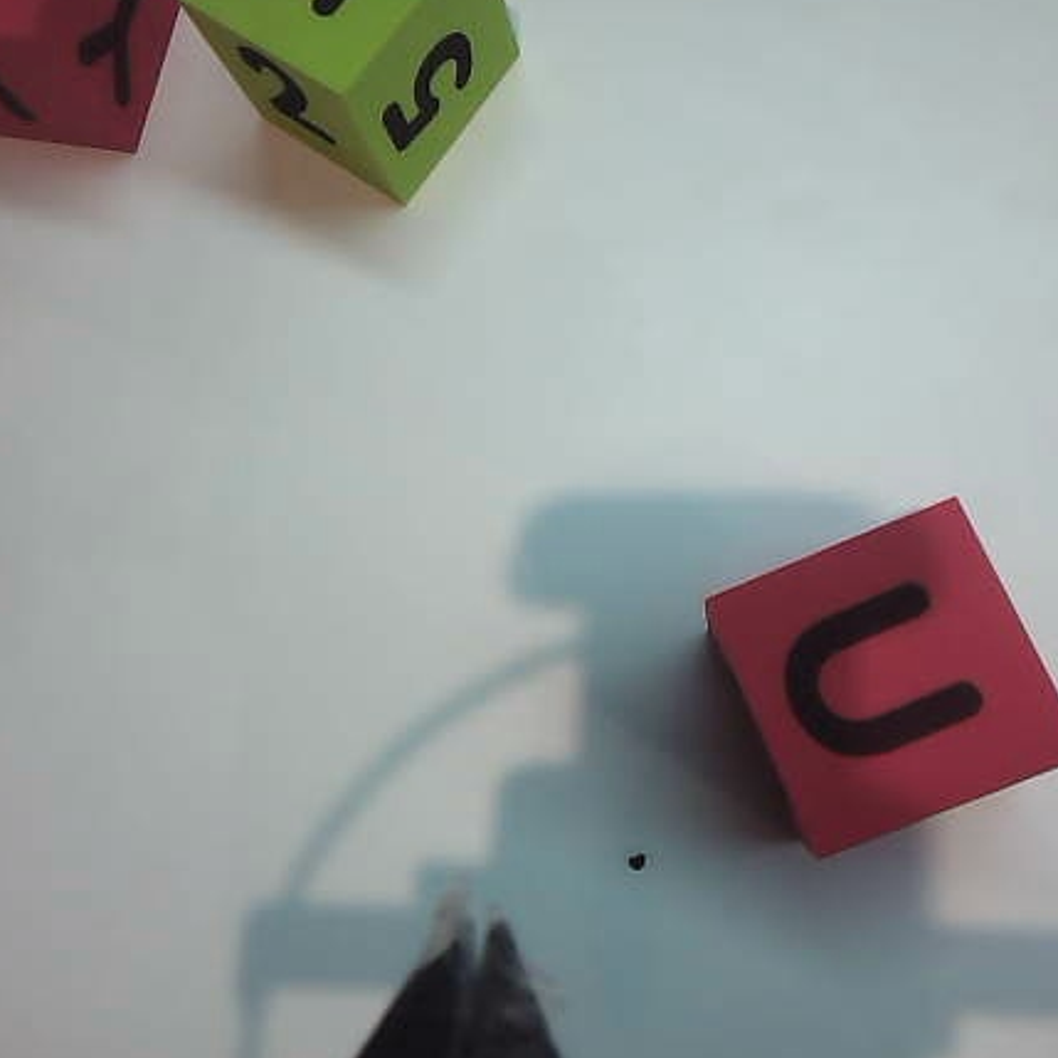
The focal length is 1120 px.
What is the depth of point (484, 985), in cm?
8.6
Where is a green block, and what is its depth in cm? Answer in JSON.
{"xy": [363, 35], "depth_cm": 24.3}
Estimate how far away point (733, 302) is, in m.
0.271
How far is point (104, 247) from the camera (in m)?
0.296
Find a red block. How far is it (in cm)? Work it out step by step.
Location: (896, 686)
Endpoints: (837, 546), (947, 807)
Size in pixels = sqrt((947 - 837)^2 + (807 - 546)^2) = 283 px
True size ≈ 4.9 cm
Depth = focal length * true size / size in pixels = 1120 * 4.9 / 283 = 19.4 cm
